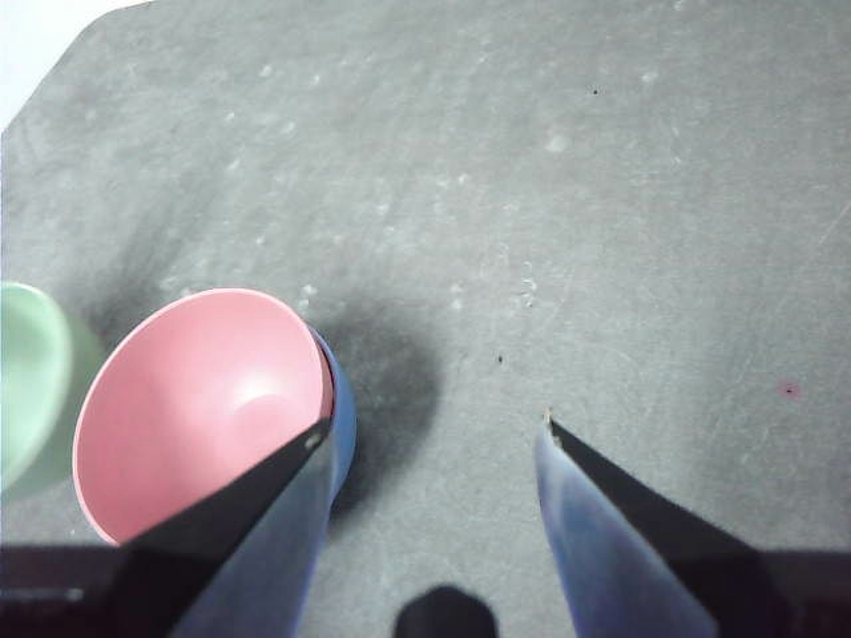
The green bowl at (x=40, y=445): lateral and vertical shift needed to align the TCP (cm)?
23 centimetres left and 12 centimetres down.
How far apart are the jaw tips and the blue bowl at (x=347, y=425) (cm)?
22 centimetres.
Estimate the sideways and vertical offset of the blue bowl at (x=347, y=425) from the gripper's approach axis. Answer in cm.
5 centimetres left and 11 centimetres down.
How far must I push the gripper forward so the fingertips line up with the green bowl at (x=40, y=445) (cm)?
18 centimetres.
